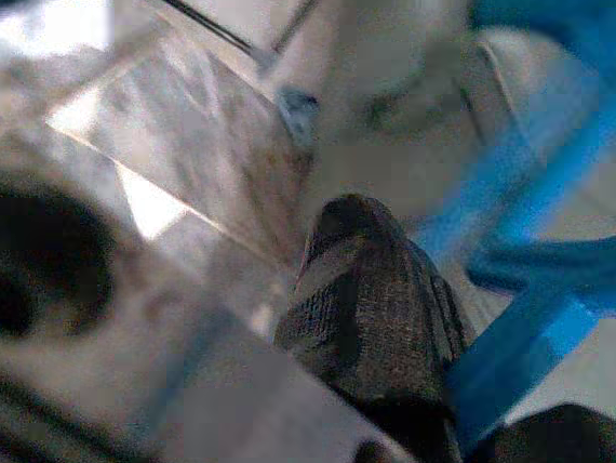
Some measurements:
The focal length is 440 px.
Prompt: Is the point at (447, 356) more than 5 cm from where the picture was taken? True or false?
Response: True.

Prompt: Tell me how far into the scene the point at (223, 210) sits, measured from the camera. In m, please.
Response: About 0.776 m.

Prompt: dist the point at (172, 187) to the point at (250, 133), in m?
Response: About 0.179 m.

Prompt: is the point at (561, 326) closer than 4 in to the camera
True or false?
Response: True.

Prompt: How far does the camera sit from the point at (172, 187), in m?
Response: 0.741 m.

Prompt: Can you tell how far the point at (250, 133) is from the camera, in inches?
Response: Around 32.2 in.

